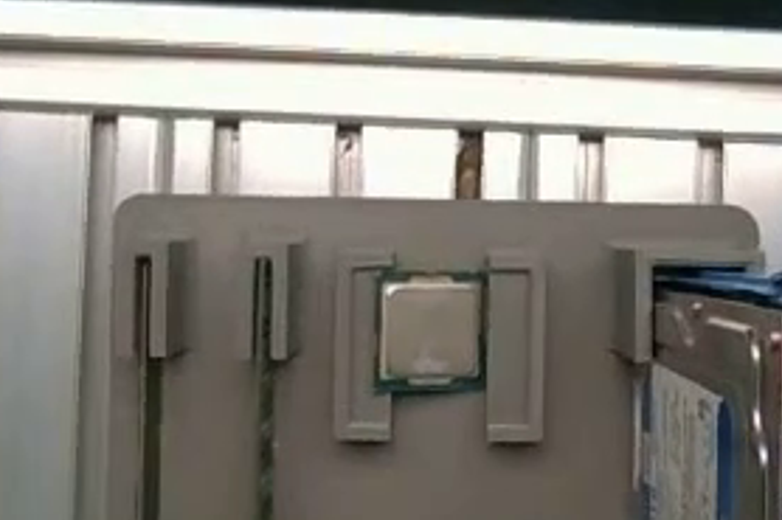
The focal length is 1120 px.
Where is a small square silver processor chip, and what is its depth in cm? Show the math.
Pixel: (431, 313)
Endpoints: (430, 274), (430, 389)
Size in pixels = 389 − 274 = 115 px
Real size ≈ 3.6 cm
Distance = focal length × real size / size in pixels = 1120 × 3.6 / 115 = 35.1 cm
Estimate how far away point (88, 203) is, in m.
0.362
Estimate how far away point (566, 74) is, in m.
0.370
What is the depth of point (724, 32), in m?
0.370
